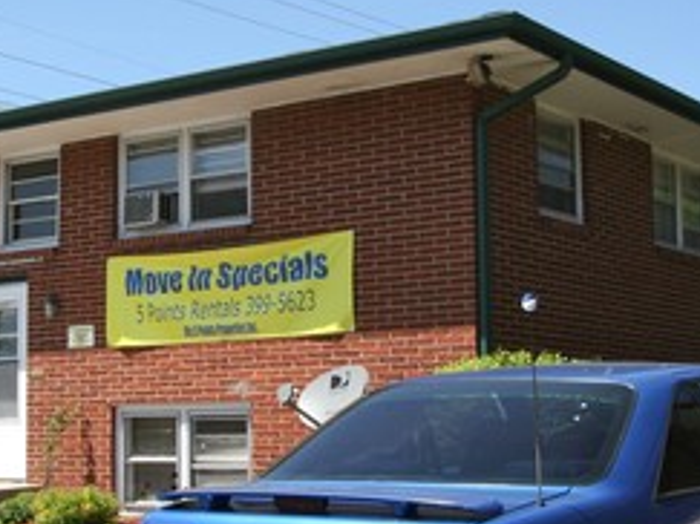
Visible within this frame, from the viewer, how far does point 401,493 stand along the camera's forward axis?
430cm

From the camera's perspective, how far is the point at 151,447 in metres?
13.1

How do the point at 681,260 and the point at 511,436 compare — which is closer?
the point at 511,436

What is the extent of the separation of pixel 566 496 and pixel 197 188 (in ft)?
30.0

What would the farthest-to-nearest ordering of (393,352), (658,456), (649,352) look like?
(649,352), (393,352), (658,456)

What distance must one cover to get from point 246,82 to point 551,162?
304 centimetres

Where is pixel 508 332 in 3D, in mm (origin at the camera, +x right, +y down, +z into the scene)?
(1375, 614, 11168)

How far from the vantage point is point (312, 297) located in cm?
1189

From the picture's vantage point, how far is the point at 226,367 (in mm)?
12424

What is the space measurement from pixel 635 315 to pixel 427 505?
382 inches

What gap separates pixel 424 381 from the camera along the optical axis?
5476 mm

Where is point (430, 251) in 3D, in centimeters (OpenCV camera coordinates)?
(70, -8, 1124)

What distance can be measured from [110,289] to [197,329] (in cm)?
122

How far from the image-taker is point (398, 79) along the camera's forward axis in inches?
454

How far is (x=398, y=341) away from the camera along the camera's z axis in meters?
11.3

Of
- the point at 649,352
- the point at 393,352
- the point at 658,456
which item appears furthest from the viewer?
the point at 649,352

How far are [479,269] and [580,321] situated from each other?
1.85 meters

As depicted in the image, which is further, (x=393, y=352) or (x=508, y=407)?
(x=393, y=352)

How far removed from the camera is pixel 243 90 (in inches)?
471

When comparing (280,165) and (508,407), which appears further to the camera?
(280,165)

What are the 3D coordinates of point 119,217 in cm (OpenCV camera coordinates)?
(-238, -46, 1341)

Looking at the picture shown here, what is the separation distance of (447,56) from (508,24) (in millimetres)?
916

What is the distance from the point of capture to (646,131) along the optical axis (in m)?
13.6
